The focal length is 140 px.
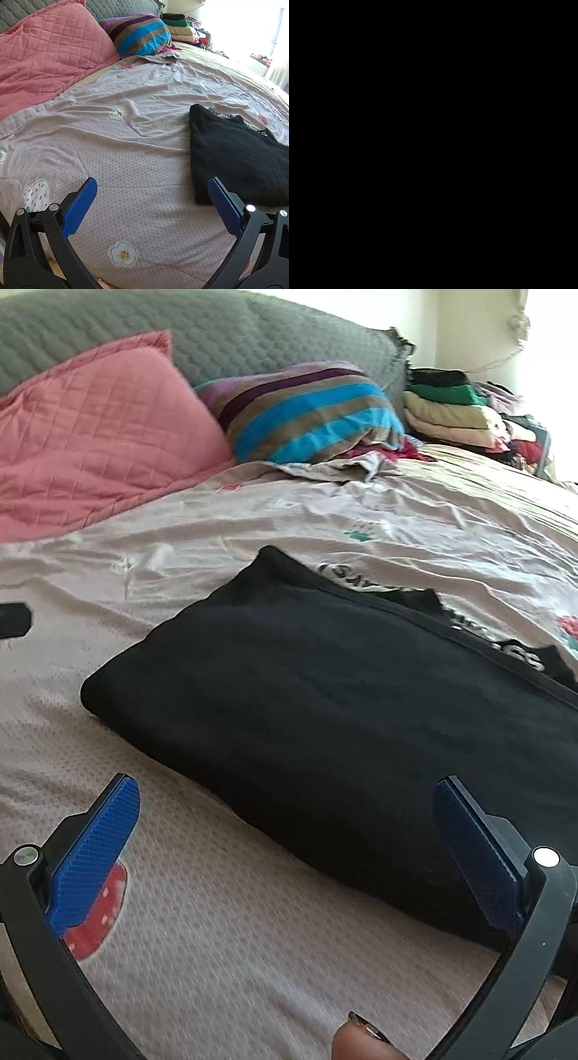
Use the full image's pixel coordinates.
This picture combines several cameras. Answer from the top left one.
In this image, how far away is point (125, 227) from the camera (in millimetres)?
141

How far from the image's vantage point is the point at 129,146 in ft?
0.735

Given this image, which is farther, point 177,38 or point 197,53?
point 177,38

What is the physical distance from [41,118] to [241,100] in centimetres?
65.1

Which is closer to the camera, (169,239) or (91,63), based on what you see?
(169,239)

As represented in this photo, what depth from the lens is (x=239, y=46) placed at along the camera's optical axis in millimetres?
1669

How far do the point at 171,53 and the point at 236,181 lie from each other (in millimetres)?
671

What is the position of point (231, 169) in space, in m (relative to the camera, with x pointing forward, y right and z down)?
(0.184, 0.136, 0.040)

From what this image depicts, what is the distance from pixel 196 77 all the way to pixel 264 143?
37.2 centimetres

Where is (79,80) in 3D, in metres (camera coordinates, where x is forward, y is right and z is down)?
(0.411, -0.234, -0.225)

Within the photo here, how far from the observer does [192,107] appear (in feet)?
0.936

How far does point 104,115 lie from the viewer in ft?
0.908

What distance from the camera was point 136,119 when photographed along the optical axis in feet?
0.912

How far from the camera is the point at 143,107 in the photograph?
309mm

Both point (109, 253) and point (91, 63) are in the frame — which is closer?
point (109, 253)

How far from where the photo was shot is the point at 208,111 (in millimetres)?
282

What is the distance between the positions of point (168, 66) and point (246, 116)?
37.9cm

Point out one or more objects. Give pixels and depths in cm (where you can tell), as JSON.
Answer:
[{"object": "black garment", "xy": [241, 155], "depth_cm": 20.6}, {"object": "pinkish bedspread", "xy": [118, 155], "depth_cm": 21.0}, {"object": "pink quilted pillow", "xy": [34, 57]}, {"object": "striped cushion", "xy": [138, 37], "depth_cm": 51.6}]
